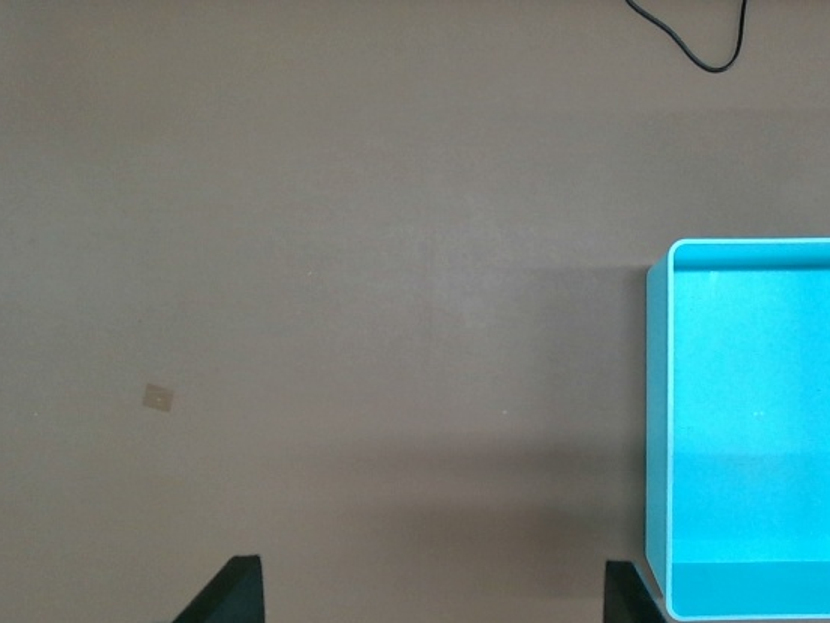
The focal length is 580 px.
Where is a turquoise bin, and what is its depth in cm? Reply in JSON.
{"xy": [802, 352], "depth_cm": 57.6}
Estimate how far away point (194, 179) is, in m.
0.58
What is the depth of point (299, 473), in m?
0.59
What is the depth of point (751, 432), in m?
0.58
